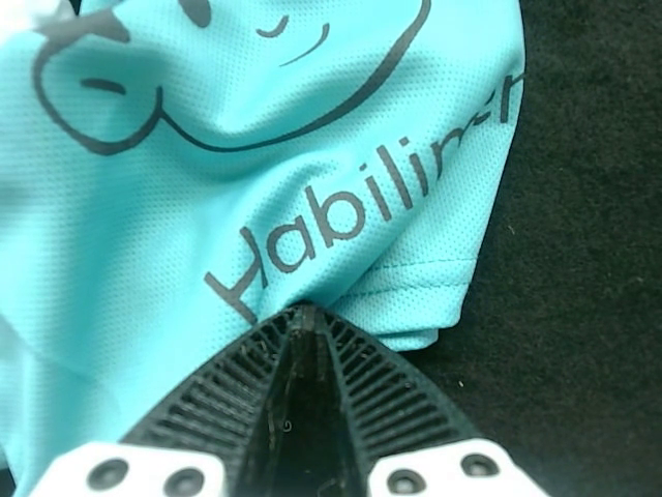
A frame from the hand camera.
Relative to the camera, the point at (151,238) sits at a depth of 5.2 in.
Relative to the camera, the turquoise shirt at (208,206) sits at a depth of 5.4 in.
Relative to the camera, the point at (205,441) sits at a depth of 3.2 in.
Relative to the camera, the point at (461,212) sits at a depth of 5.1 in.
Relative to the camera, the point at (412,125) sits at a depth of 4.9 in.
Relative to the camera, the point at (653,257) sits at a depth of 5.2 in.
